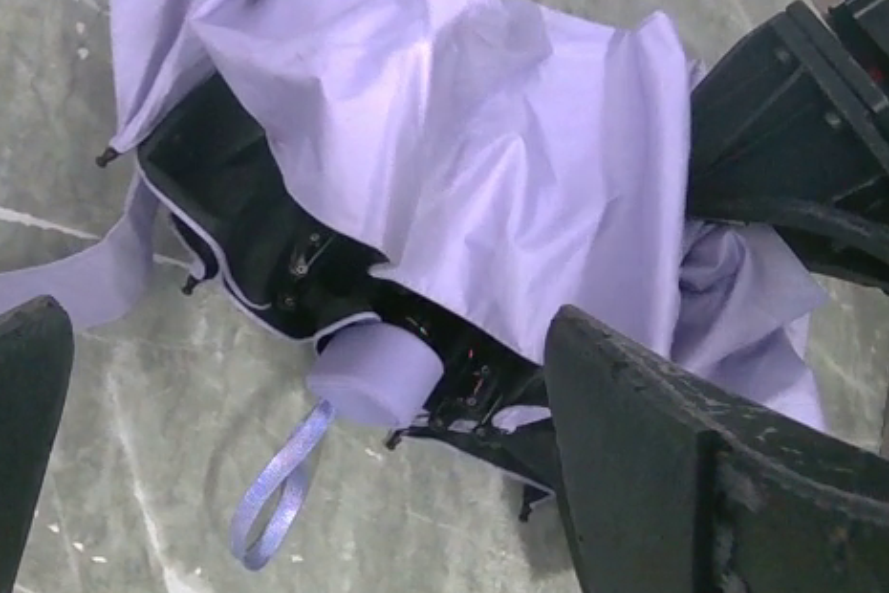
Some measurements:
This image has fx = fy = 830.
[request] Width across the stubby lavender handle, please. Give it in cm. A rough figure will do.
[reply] 3 cm.
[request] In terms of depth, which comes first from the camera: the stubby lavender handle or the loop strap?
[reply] The stubby lavender handle.
